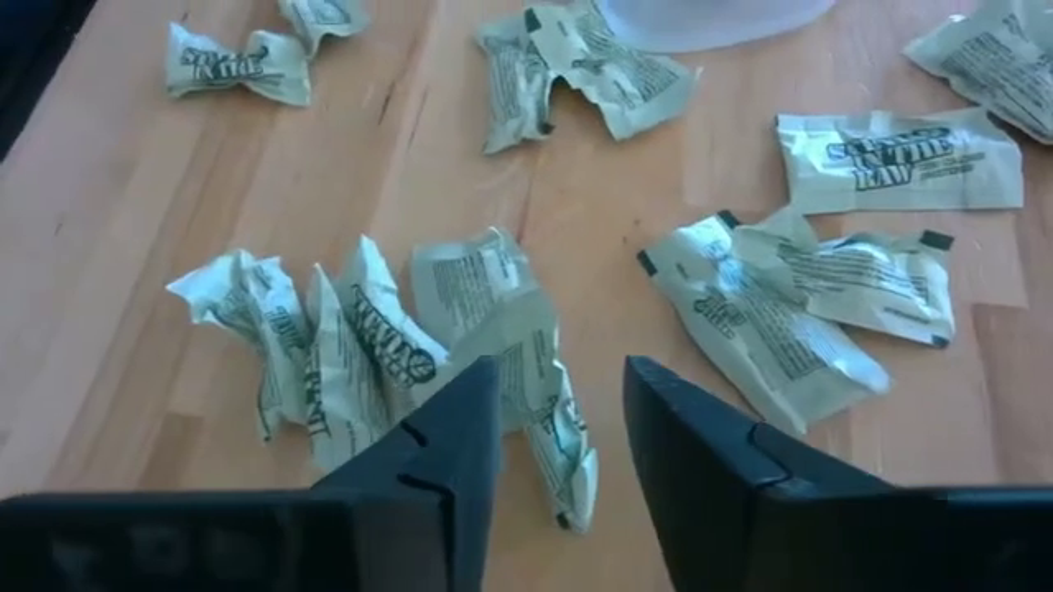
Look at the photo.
> What is the depth value of the packet @ x=876, y=161?
150 millimeters.
